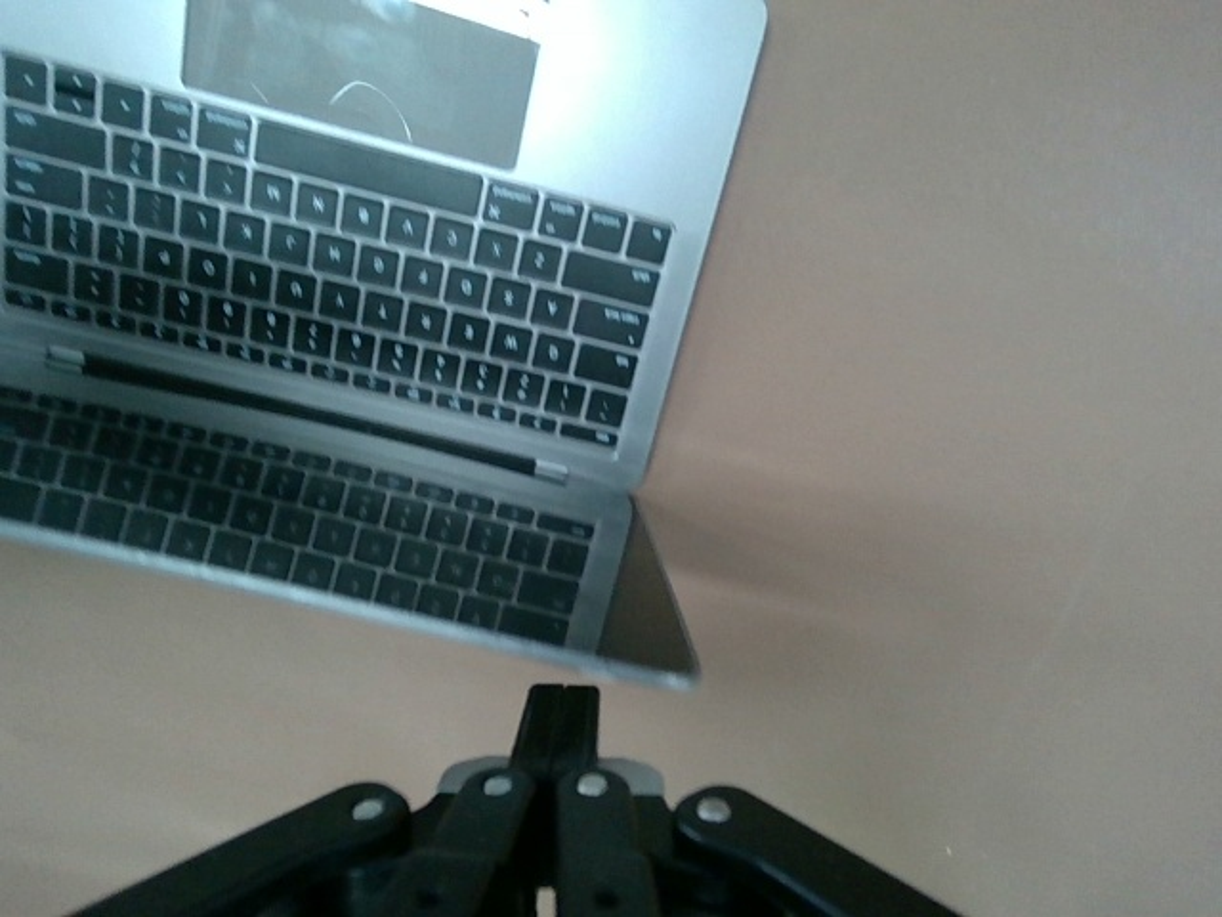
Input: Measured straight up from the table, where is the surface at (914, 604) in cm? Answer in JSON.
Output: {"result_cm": 0.0}
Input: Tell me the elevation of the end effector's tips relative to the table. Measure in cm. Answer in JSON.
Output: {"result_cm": 19.3}
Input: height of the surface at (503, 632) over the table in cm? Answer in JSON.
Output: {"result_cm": 15.9}
